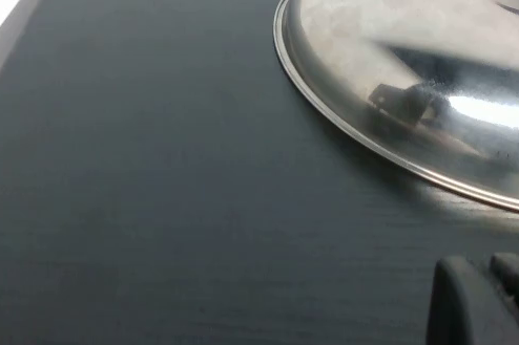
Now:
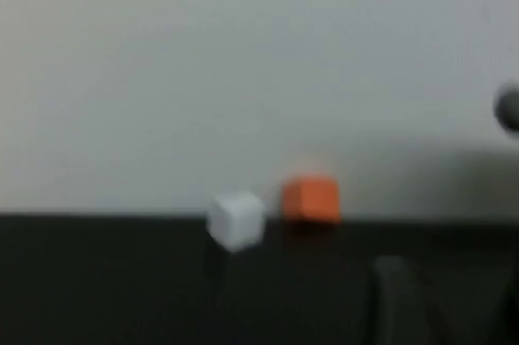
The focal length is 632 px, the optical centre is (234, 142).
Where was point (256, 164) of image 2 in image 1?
out of view
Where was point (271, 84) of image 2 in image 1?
out of view
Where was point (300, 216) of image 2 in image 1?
out of view
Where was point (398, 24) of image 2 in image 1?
out of view
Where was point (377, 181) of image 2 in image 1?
out of view
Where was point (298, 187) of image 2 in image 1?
out of view
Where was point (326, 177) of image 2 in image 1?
out of view
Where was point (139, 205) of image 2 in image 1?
out of view
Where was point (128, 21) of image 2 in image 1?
out of view
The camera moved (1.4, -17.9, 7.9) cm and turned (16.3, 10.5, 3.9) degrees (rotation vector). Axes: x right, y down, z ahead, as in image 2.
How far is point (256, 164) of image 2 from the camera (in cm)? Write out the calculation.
Same point in image 1: out of view, so can't triangulate
Depth by eye: about 53.4 cm
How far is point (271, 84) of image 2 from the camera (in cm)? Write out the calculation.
Same point in image 1: out of view, so can't triangulate
Depth by eye: about 51.0 cm
